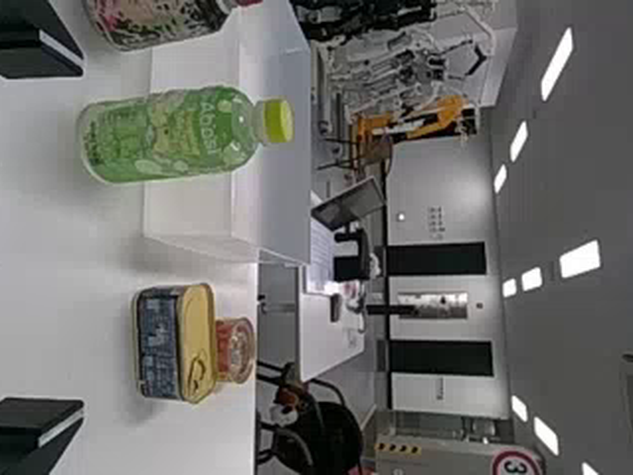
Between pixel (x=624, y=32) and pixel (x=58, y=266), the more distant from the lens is pixel (x=624, y=32).
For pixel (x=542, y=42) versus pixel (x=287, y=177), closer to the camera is pixel (x=287, y=177).
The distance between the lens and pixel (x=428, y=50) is 13.6 ft.
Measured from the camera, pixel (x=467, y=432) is 29.7 ft away.
